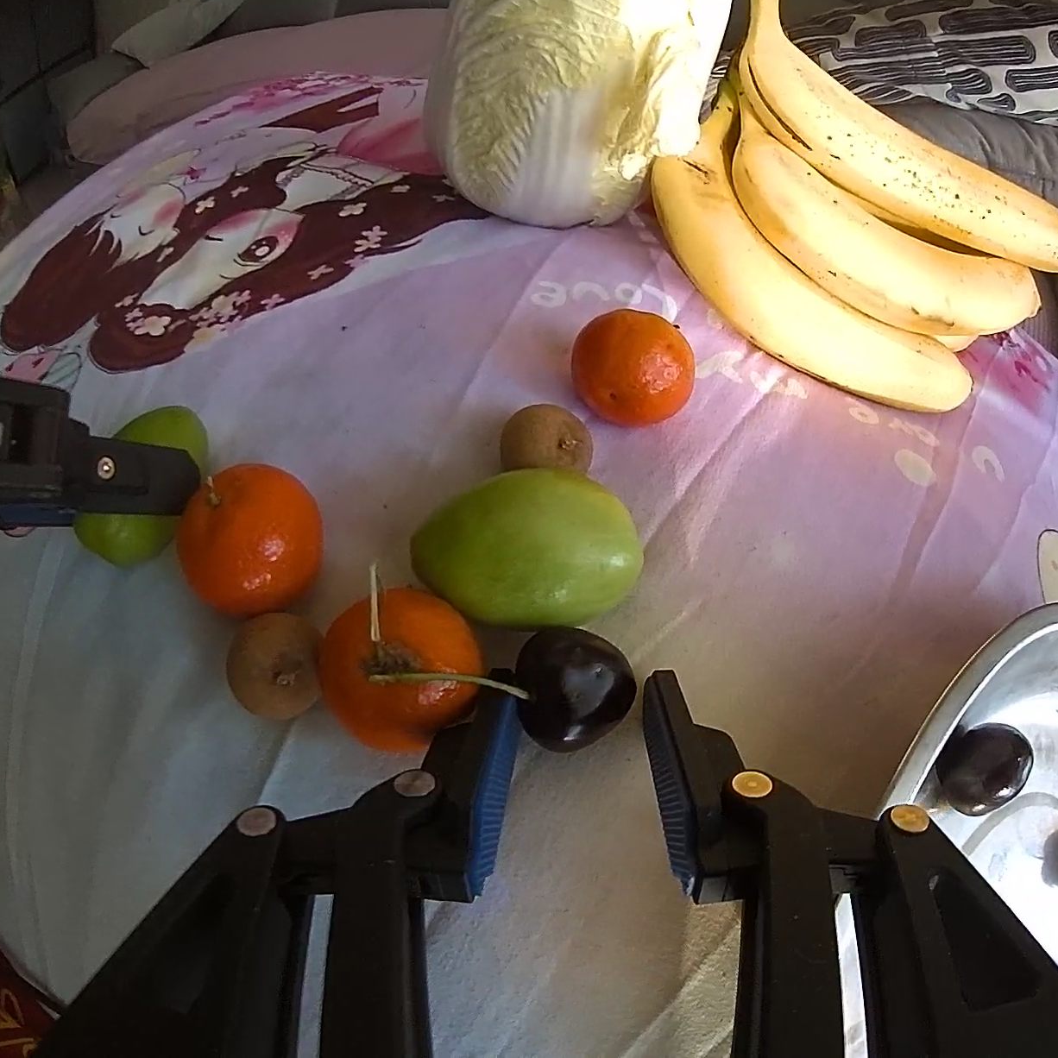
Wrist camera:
> Please work out how wide the dark cherry @ x=582, y=685 is.
Something like 1.0 inches.
> Need the bigger green fruit @ x=534, y=549's length.
Looks like 2.1 inches.
> will need to grip the bigger green fruit @ x=534, y=549, how wide is it
1.4 inches or so.
> need distance the bigger green fruit @ x=534, y=549 to the dark cherry @ x=582, y=685
About 1.2 inches.
> Can you tell how far the bigger green fruit @ x=534, y=549 is from the camera?
4.5 inches from the camera.
